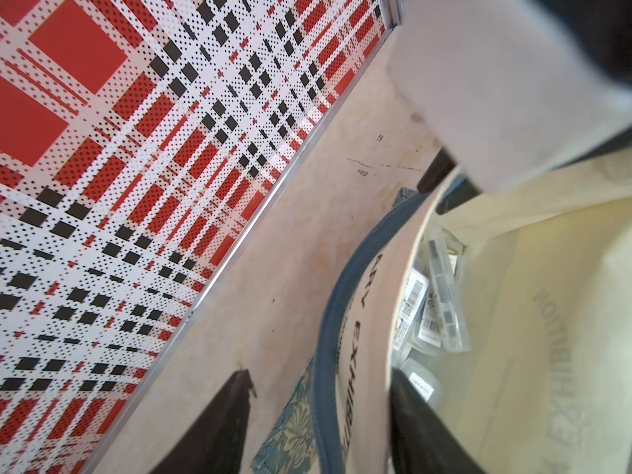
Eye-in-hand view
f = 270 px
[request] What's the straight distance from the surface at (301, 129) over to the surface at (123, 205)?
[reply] Roughly 0.391 metres in a straight line.
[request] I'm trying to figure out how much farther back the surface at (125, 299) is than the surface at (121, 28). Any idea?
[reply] It's 0.131 metres farther away.
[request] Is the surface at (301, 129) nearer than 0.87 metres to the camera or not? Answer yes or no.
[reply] yes
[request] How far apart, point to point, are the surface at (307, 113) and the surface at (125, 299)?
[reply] ~0.519 metres
